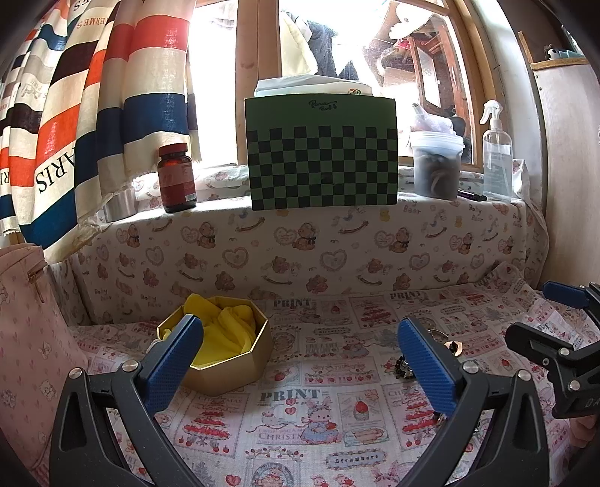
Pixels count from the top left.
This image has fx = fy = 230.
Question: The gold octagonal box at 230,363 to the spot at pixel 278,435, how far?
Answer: Approx. 7.4 centimeters

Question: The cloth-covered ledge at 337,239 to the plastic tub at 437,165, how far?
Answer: Approx. 19.7 centimeters

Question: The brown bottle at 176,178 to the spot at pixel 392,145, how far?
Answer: Approx. 29.0 centimeters

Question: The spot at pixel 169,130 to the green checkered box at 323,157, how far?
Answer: Approx. 23.0 centimeters

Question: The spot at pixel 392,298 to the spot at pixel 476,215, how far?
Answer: Approx. 19.6 centimeters

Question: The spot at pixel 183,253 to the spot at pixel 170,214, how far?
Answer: Approx. 6.0 centimeters

